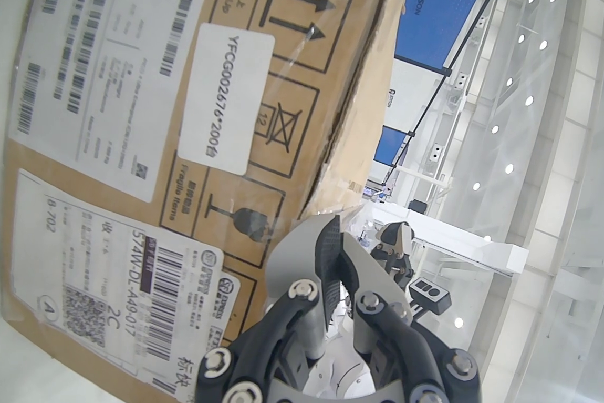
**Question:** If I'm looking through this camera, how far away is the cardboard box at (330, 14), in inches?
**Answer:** Its depth is about 3.2 inches.

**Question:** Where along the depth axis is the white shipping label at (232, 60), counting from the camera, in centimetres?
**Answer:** I'd say 8.8 centimetres.

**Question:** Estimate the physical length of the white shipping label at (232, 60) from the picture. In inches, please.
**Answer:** I make the white shipping label at (232, 60) about 2.0 inches.

